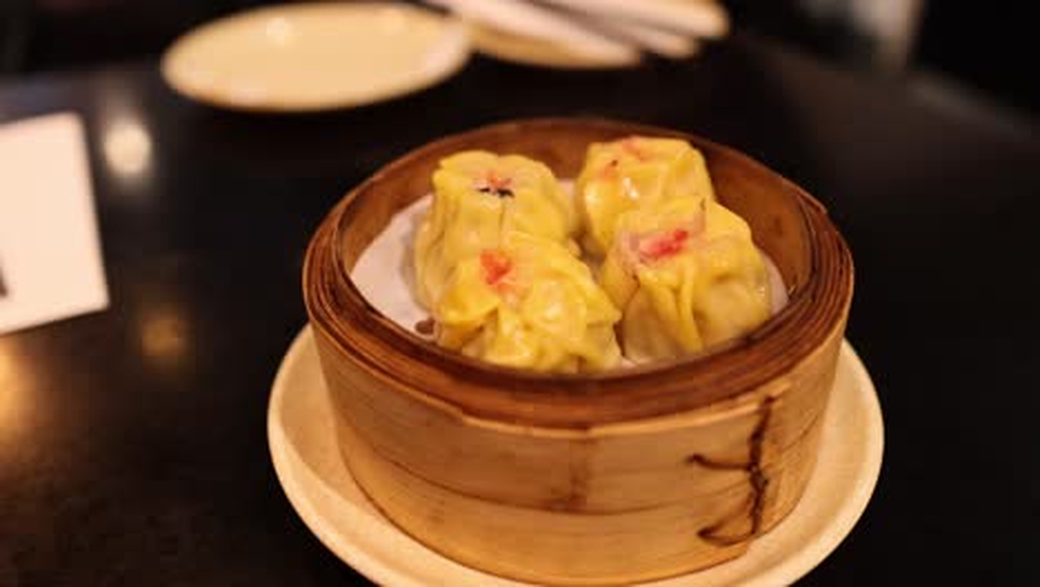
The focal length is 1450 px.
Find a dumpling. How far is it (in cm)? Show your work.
Location: (527, 310)
Edge pixels: (445, 292), (612, 327)
Size in the image = sqrt((612 - 445)^2 + (327 - 292)^2) = 171 px
Actual size: about 4.8 cm
Distance = focal length * actual size / size in the image = 1450 * 4.8 / 171 = 40.7 cm
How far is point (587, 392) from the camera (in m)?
0.36
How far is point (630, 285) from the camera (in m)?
0.42
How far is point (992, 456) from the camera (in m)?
0.46
